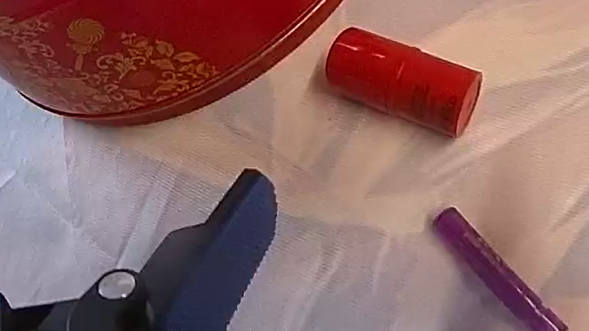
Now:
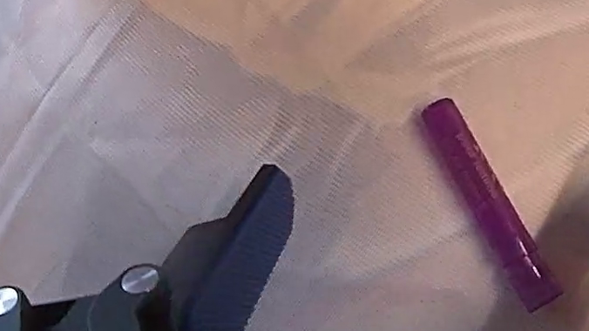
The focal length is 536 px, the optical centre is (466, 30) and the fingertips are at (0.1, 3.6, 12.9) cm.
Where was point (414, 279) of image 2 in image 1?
out of view
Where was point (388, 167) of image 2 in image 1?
[416, 266]
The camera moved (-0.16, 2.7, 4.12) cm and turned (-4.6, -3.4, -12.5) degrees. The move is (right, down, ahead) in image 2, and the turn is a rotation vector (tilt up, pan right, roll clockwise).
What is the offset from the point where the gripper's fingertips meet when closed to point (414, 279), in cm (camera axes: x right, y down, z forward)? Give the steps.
In image 1: out of view, so can't triangulate
Depth ≈ 12.6 cm
Right of the camera ≈ -1.3 cm
Down from the camera ≈ 6.4 cm
Offset = (right, down, depth) - fingertips = (-1.3, 6.4, 12.6) - (0.1, 3.6, 12.9) = (-1.4, 2.8, -0.3) cm
Would the fingertips close on that exact spot? no
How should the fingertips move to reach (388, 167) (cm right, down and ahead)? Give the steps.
In image 1: (416, 266)
Lens distortion: too large to triangulate
Depth ≈ 13.8 cm
Right of the camera = (x - centre x) × depth / focal length = (388 - 466) × 13.8 / 536 = -2.0 cm
Down from the camera = (y - centre y) × depth / focal length = (167 - 30) × 13.8 / 536 = 3.5 cm
Offset = (right, down, depth) - fingertips = (-2.0, 3.5, 13.8) - (0.1, 3.6, 12.9) = (-2.1, -0.1, 0.9) cm
Would the fingertips close on that exact spot? maybe
